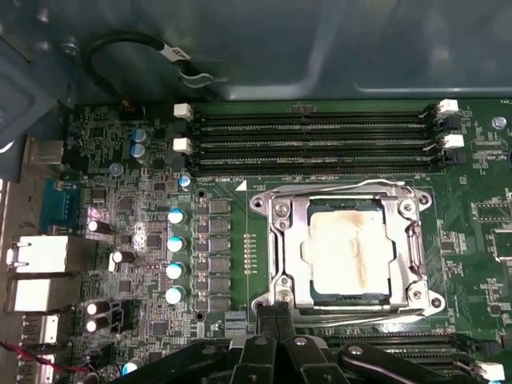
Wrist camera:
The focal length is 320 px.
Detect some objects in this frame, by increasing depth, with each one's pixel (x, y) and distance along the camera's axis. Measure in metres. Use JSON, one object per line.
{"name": "red wire", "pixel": [26, 355], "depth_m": 0.126}
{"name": "black cable", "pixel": [87, 54], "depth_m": 0.136}
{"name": "cylindrical capacitor", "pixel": [97, 323], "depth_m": 0.155}
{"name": "cylindrical capacitor", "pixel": [97, 307], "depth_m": 0.157}
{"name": "cylindrical capacitor", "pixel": [135, 363], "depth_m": 0.160}
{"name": "cylindrical capacitor", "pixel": [174, 294], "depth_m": 0.161}
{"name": "cylindrical capacitor", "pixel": [176, 270], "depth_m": 0.164}
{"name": "cylindrical capacitor", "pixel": [124, 256], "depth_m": 0.164}
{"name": "cylindrical capacitor", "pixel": [94, 226], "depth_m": 0.164}
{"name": "cylindrical capacitor", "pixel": [175, 244], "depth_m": 0.166}
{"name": "cylindrical capacitor", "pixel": [176, 216], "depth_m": 0.169}
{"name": "green motherboard", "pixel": [193, 259], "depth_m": 0.173}
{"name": "cylindrical capacitor", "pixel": [185, 182], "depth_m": 0.173}
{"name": "cylindrical capacitor", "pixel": [138, 151], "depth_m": 0.176}
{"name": "cylindrical capacitor", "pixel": [140, 136], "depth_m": 0.178}
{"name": "cylindrical capacitor", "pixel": [116, 170], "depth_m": 0.181}
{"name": "black memory slot", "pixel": [411, 166], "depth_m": 0.181}
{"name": "black memory slot", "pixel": [352, 132], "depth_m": 0.185}
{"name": "black memory slot", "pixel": [377, 118], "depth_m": 0.186}

